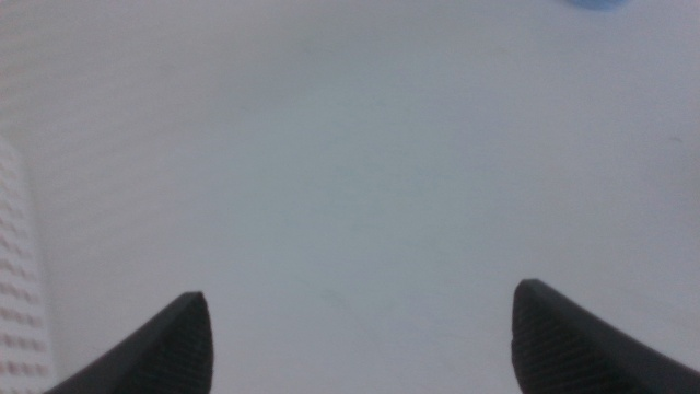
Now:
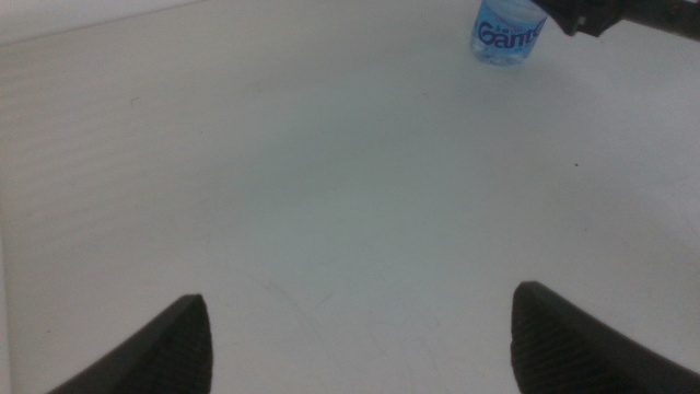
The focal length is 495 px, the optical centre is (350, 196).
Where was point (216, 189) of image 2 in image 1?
[277, 182]
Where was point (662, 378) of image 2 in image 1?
on the gripper
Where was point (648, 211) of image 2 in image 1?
out of view
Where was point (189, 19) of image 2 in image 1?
out of view
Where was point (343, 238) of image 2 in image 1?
[424, 241]
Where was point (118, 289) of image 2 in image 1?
hidden
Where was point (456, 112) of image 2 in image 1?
[550, 74]
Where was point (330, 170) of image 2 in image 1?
[404, 155]
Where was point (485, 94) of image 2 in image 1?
[584, 50]
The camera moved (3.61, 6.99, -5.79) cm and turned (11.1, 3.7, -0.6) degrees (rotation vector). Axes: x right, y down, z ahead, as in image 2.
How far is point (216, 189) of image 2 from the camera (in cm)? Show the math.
Same point in image 1: (277, 182)
Lens distortion: small
With the camera's turn undone = (277, 182) rotated by (-11.1, -3.7, 0.6) degrees = (242, 278)
Shift in y = 278 - 189 = 89 px
Pixels from centre = 278 - 196 = 82 px
Depth = (focal length * move down - pixels from centre * move ahead) / shift = (495 * 6.99 - 82 * (-5.79)) / 89 = (3460.05 - (-474.78)) / 89 = 3934.83 / 89 = 44.2 cm
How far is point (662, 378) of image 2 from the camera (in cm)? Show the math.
Same point in image 1: it moves with the camera, so can't triangulate
Depth ≈ 7.5 cm
